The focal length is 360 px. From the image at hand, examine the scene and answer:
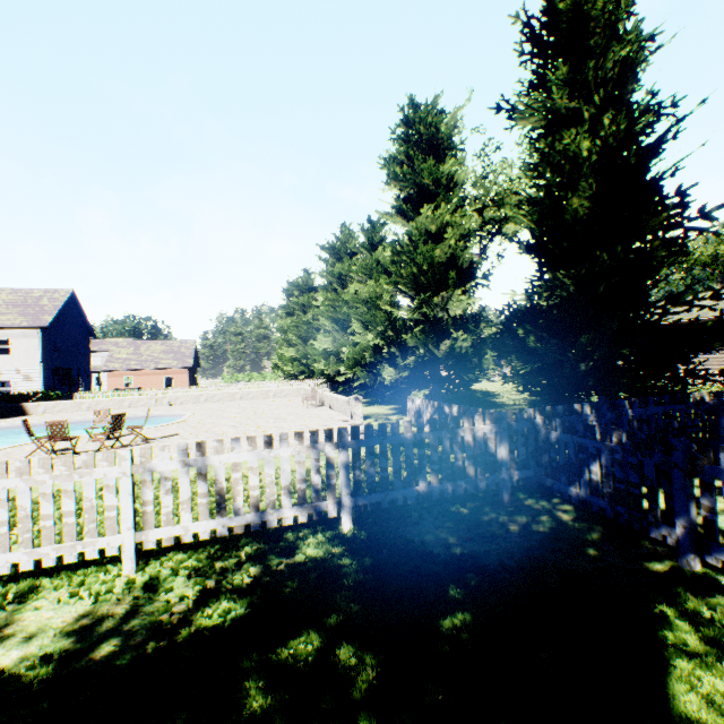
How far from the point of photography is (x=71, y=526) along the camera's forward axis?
13.7 ft

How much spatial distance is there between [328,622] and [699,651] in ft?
9.46

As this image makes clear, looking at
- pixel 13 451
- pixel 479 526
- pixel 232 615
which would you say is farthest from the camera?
pixel 13 451

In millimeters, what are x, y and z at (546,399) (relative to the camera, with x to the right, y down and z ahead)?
(4978, 1020, 9742)

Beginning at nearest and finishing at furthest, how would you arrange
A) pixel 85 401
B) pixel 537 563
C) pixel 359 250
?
pixel 537 563, pixel 359 250, pixel 85 401

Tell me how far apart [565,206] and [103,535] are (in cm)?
1111

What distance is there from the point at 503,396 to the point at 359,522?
19.3 m

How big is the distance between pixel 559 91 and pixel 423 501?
9.90m

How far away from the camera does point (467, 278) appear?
1581 cm

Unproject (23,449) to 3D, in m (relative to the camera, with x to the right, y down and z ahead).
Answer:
(-11.28, 2.92, 12.05)

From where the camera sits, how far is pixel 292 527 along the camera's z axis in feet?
16.9

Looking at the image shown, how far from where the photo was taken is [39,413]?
24250 mm

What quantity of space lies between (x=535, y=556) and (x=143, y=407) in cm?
2798

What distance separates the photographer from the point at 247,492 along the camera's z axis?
6.75 m

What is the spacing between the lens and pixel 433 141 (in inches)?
589

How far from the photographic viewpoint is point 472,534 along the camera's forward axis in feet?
15.8

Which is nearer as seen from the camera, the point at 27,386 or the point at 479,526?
the point at 479,526

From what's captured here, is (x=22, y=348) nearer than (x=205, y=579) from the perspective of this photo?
No

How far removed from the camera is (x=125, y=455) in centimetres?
426

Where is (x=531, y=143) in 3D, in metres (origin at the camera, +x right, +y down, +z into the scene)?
(4.55, -5.89, 9.73)

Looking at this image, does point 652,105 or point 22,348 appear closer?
point 652,105

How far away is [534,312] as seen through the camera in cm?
962

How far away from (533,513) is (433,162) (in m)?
13.4
